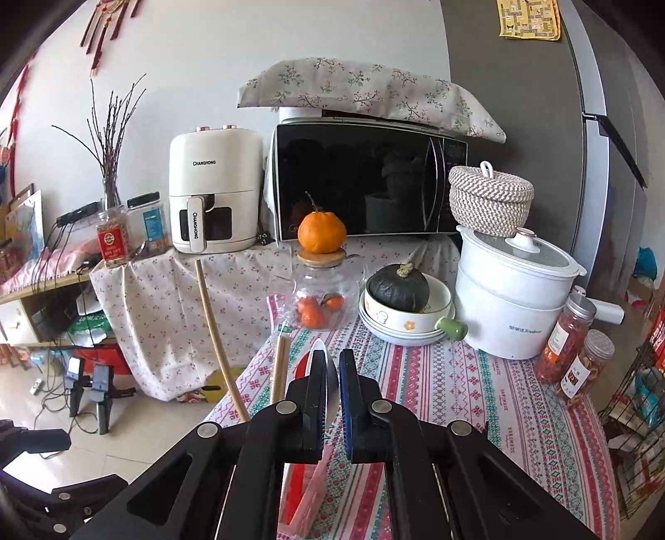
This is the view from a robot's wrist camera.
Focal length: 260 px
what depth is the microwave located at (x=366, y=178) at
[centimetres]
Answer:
About 49.0 centimetres
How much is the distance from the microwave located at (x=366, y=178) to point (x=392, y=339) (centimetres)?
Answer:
About 32.5 centimetres
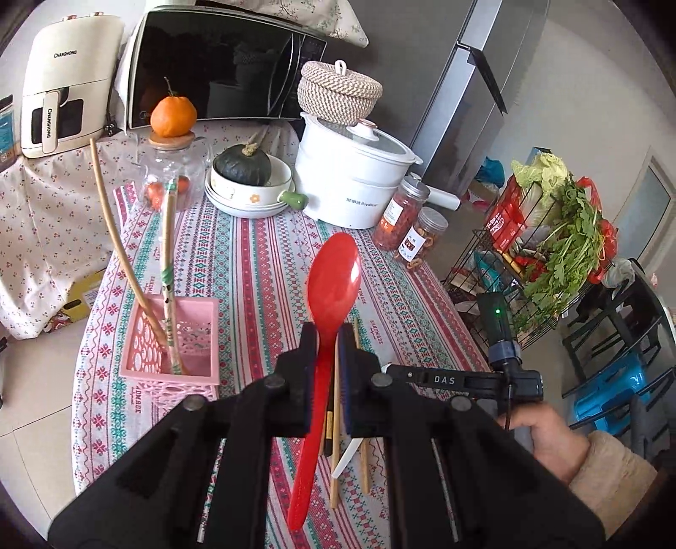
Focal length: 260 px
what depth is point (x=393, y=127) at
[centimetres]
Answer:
About 63.9 centimetres
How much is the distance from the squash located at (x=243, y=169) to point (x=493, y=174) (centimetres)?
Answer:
About 263.4 centimetres
